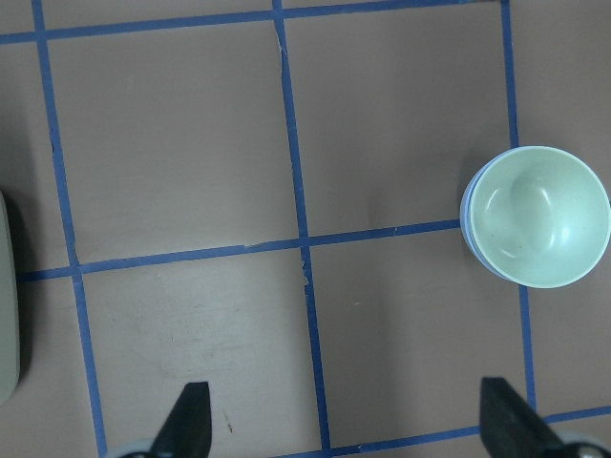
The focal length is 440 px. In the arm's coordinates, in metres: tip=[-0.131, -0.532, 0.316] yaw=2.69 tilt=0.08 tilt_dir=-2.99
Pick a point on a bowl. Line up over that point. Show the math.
Bowl: pixel (536, 210)
Going straight down, the gripper lands at: (301, 265)
Error right in the picture ≈ 0.254 m
Error up in the picture ≈ 0.059 m
Picture right, in the arm's axes = (cos(yaw), sin(yaw)) = (cos(2.69), sin(2.69)) = (-0.900, 0.436)
Picture up, in the arm's axes = (-sin(yaw), cos(yaw)) = (-0.436, -0.900)
Move = error right × picture right + error up × picture up = 0.254 × (-0.900, 0.436) + 0.059 × (-0.436, -0.900) = (-0.254, 0.058) m
Goal = tip + move = (-0.131, -0.532) + (-0.254, 0.058) = (-0.385, -0.474) m
Distance to move = √((-0.254)² + 0.058²) = 0.261 m
Already lined up (within 0.02 m)? 0.261 ≥ 0.02, so no
